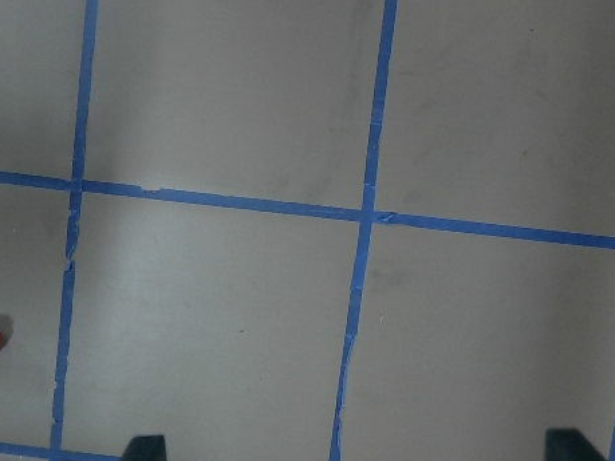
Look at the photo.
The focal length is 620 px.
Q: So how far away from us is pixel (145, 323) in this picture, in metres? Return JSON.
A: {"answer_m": 0.531}
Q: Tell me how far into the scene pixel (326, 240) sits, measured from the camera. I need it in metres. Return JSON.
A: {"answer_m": 0.519}
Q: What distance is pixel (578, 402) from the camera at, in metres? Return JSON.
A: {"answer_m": 0.530}
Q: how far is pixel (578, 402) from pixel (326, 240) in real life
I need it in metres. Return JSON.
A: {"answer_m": 0.255}
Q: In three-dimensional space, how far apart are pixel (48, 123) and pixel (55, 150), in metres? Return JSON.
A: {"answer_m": 0.023}
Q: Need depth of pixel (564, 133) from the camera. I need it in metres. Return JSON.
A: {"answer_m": 0.505}
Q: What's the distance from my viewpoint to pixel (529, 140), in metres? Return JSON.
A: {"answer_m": 0.506}
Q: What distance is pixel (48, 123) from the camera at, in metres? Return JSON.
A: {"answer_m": 0.513}
